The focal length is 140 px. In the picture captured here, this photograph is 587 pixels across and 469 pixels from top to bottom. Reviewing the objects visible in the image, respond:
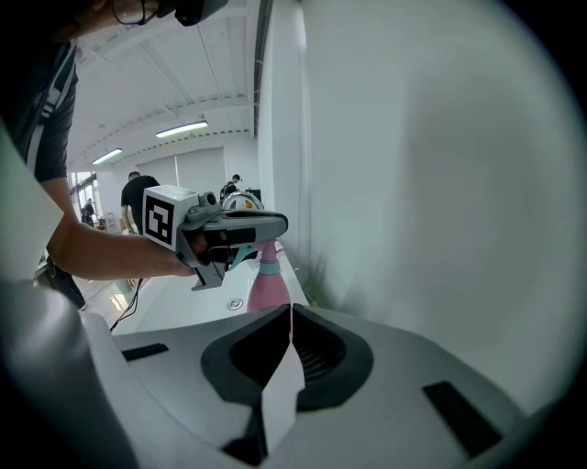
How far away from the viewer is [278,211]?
675 mm

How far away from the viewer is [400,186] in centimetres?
23.1

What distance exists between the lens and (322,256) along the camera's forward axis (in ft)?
2.108

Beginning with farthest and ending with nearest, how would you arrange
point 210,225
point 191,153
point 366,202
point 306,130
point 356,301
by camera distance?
point 191,153, point 306,130, point 356,301, point 366,202, point 210,225

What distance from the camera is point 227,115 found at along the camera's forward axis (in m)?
2.278

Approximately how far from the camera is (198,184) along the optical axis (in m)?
3.426

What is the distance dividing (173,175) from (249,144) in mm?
2478

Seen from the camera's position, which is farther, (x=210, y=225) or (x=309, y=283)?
(x=309, y=283)

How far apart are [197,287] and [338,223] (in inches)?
17.64

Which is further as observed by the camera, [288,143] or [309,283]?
[309,283]

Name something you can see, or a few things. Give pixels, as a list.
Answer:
- thin white sheet (279, 393)
- drain (237, 302)

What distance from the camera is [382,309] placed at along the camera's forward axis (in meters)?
0.315

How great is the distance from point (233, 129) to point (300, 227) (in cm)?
398.8

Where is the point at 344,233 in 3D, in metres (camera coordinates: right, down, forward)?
(0.171, -0.006, 0.458)

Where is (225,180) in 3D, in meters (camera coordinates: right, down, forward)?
(-1.979, -1.552, 3.580)

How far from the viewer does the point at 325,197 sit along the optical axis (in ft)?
1.795

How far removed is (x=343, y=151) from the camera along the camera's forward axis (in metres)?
0.385

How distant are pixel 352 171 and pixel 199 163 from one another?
4.508 m
